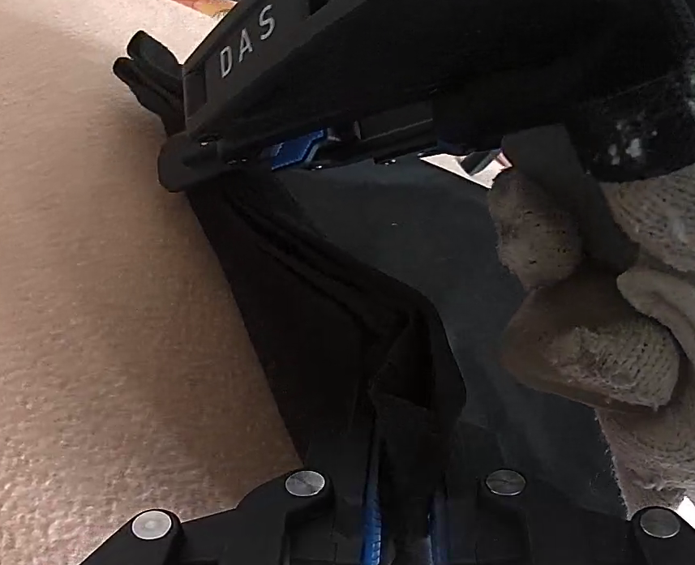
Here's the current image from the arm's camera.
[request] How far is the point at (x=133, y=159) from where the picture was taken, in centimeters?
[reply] Looks like 17.7 cm.
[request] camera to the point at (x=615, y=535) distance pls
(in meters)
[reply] Roughly 0.064 m from the viewpoint.
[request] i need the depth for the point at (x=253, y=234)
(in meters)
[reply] Its depth is about 0.158 m.
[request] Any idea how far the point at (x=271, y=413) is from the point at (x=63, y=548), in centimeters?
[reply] 7.7 cm or so.
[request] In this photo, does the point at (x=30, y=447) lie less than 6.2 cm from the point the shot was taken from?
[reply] no
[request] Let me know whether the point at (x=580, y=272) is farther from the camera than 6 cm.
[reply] yes
